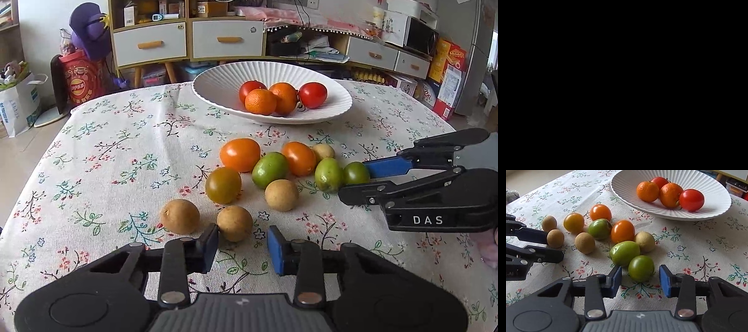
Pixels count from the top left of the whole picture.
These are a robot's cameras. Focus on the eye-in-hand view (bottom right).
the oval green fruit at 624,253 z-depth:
159 mm
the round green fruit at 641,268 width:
27 mm
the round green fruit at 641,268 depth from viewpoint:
146 mm
